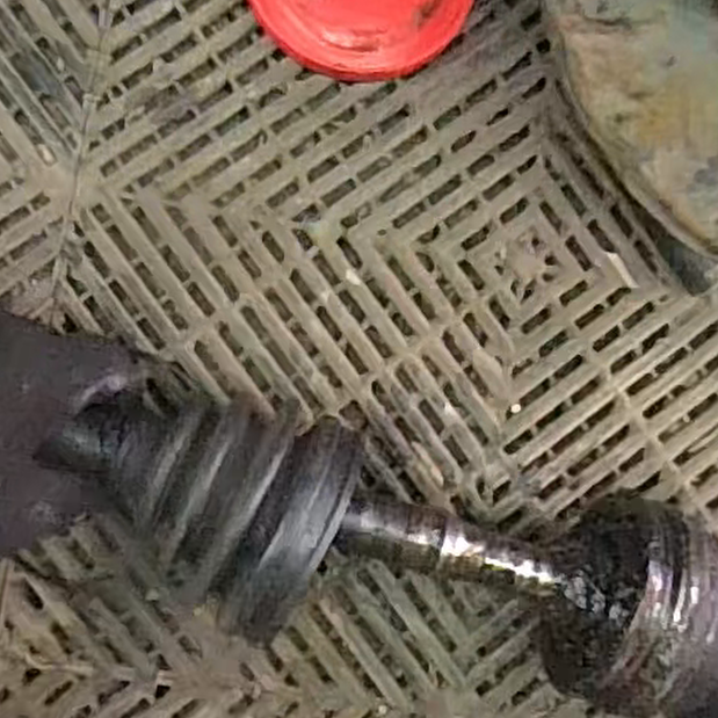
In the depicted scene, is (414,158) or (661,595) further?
(414,158)

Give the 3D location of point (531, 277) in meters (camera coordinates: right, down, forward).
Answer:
(0.078, -0.037, 0.407)

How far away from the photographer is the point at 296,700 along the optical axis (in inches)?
15.79

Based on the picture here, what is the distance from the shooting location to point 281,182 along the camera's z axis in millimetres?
393

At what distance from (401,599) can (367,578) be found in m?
0.018

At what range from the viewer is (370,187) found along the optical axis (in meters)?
0.400

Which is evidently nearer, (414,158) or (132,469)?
(132,469)

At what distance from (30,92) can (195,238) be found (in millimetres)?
92

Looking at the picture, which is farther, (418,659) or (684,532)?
(418,659)

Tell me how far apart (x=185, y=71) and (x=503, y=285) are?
0.169m

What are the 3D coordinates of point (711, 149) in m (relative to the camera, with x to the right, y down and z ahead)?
(0.123, -0.073, 0.313)

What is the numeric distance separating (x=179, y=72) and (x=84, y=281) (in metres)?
0.099

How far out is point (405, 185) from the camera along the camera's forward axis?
1.316 feet

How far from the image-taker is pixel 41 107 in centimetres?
37.9

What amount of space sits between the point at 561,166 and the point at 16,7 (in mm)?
247

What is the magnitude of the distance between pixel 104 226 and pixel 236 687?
20.5cm

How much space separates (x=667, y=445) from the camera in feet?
1.366

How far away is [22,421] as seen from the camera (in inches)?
11.78

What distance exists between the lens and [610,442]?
415 millimetres

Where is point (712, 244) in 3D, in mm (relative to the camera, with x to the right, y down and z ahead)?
(127, -41, 324)

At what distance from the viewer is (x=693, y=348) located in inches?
16.42
